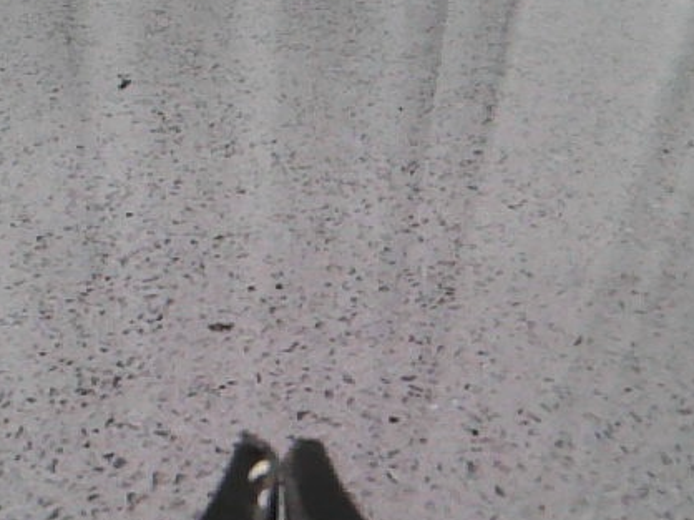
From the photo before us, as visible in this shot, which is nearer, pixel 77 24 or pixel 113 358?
pixel 113 358

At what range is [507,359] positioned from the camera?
7.97 inches

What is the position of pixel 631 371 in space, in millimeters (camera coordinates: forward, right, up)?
(203, 68, -27)

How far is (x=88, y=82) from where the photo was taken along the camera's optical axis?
30.9 cm

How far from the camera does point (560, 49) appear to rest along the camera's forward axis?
0.374m

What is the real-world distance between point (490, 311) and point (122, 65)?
0.624ft

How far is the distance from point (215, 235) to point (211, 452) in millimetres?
81

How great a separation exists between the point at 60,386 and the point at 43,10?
24.5 centimetres

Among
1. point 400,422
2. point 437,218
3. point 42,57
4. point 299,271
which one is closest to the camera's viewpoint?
point 400,422

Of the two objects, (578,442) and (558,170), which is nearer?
(578,442)

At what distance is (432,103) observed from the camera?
317 mm

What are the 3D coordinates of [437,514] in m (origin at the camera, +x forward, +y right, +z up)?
(0.163, 0.018, -0.050)

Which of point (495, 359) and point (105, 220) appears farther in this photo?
point (105, 220)

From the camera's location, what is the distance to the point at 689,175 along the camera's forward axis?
0.288 m

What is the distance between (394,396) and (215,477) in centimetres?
4.7

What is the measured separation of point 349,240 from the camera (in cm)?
23.8

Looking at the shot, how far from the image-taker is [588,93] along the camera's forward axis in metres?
0.336

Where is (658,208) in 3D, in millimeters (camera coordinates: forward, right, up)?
(267, 98, 16)

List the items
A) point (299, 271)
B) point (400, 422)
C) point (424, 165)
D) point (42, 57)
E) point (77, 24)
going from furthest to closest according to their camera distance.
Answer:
point (77, 24), point (42, 57), point (424, 165), point (299, 271), point (400, 422)

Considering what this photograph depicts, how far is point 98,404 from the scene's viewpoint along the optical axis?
0.581ft

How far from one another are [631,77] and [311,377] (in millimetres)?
231

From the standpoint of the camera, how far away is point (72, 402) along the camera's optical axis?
177mm

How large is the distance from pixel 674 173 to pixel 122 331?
0.194 m
